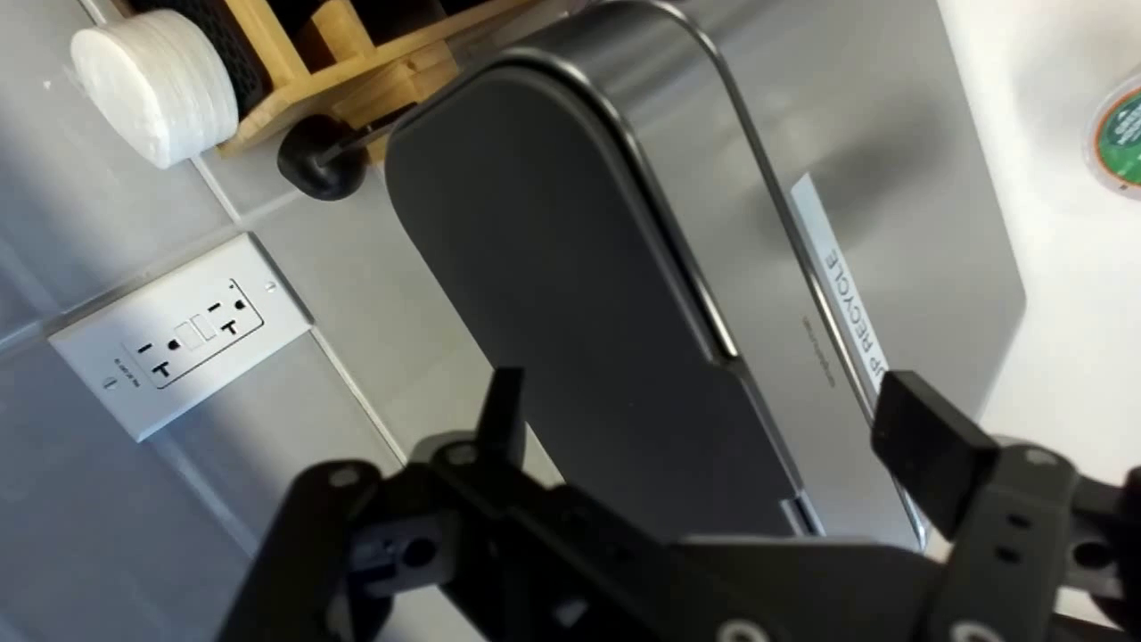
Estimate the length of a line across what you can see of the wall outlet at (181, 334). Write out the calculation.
True size ≈ 6.8 cm
Edge pixels: (149, 284), (217, 389)
Apparent size = √((217 − 149)² + (389 − 284)²) = 125 px
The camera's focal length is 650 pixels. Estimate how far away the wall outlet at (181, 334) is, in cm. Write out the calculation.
Distance = focal length × true size / apparent size = 650 × 6.8 / 125 = 35.4 cm
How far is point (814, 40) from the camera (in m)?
0.21
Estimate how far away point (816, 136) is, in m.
0.21
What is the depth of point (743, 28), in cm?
19.2
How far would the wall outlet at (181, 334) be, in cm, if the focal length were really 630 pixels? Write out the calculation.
Distance = focal length × true size / apparent size = 630 × 6.8 / 125 = 34.3 cm
